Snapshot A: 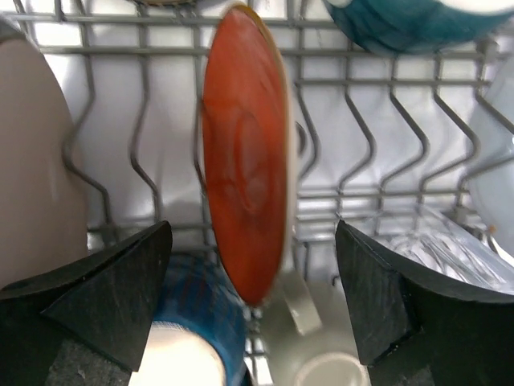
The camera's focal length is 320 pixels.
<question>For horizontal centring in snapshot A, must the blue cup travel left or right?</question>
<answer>left</answer>
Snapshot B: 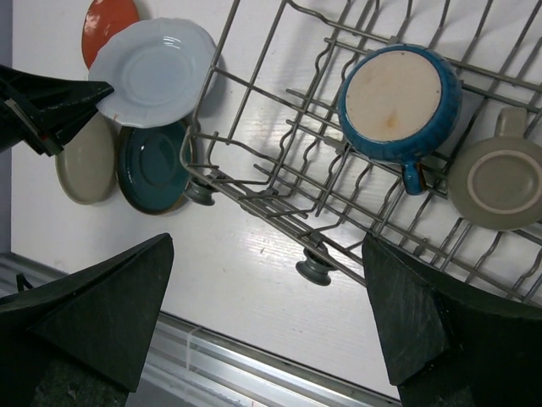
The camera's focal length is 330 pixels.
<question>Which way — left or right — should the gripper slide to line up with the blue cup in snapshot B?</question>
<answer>right</answer>
